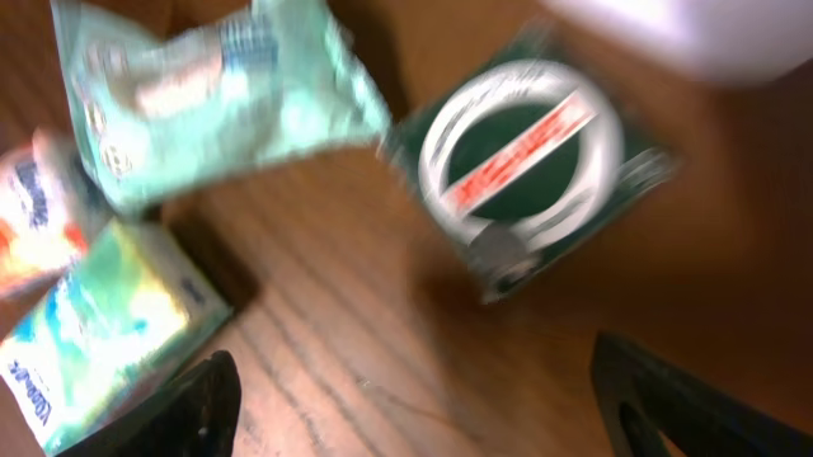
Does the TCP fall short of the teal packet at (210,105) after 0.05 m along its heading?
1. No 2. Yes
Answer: 2
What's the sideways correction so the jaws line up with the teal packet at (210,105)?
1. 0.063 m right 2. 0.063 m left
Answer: 2
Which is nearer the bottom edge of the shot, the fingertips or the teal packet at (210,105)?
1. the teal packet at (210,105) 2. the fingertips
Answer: 2
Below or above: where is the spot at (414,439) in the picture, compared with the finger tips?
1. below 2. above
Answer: 1
